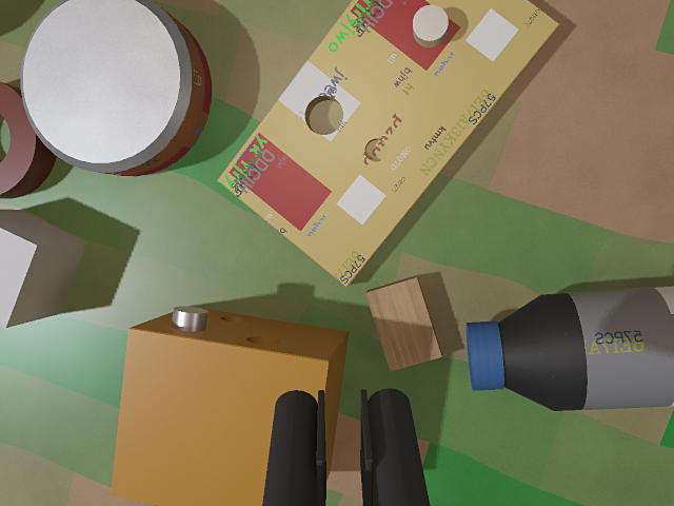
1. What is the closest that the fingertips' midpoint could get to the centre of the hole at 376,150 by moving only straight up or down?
0.081m.
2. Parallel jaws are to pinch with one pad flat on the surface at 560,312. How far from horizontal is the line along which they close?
38°.
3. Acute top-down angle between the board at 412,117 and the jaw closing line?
50°.
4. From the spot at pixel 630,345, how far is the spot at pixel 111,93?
0.247m.
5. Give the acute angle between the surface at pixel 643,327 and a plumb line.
60°.
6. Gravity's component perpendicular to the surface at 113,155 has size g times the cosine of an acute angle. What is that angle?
0°.
